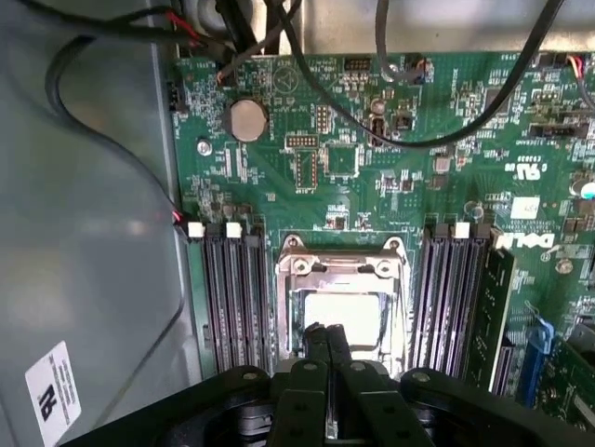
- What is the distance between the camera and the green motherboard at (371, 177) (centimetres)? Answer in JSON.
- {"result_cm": 19.4}
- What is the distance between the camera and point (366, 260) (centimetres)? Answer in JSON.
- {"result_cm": 20.4}
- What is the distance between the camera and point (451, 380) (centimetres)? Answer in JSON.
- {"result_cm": 10.0}
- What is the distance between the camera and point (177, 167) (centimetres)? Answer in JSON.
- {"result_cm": 20.5}
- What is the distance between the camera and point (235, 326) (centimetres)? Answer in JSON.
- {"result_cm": 22.9}
